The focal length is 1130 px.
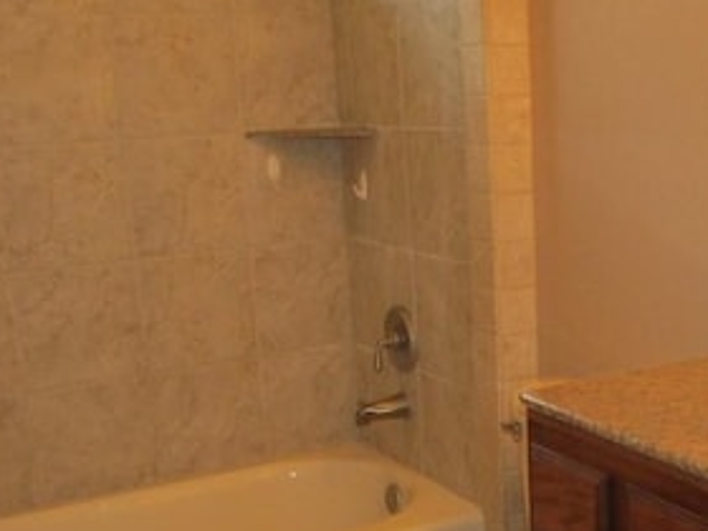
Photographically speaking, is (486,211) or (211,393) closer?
(486,211)

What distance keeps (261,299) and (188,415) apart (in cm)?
37

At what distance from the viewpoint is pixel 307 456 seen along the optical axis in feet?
10.5

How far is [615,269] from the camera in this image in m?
2.21

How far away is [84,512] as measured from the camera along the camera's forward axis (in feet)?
9.78

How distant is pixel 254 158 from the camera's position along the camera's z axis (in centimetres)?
309

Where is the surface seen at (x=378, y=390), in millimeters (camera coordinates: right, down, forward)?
(68, 348, 3121)

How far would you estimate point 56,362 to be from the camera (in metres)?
2.98

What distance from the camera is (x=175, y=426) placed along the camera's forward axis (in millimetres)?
3114

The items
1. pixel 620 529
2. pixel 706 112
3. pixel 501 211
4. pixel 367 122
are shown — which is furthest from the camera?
pixel 367 122

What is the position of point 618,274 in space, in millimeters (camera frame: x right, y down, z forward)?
(525, 17, 2203)

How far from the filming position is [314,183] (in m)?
3.15

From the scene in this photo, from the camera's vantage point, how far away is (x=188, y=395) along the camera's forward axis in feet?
10.2

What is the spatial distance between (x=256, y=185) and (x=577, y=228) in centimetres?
108

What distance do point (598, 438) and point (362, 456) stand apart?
1.70m

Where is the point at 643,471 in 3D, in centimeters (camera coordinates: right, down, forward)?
(37, 27, 142)

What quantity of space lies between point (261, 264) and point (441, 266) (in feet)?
2.14

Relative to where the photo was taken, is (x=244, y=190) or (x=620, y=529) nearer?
(x=620, y=529)

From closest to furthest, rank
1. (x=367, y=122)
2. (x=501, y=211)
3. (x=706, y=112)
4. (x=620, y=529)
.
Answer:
(x=620, y=529), (x=706, y=112), (x=501, y=211), (x=367, y=122)

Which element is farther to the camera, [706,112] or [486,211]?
[486,211]

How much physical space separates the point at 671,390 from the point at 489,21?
40.5 inches

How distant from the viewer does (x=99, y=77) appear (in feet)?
9.63

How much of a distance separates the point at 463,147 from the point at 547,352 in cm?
49
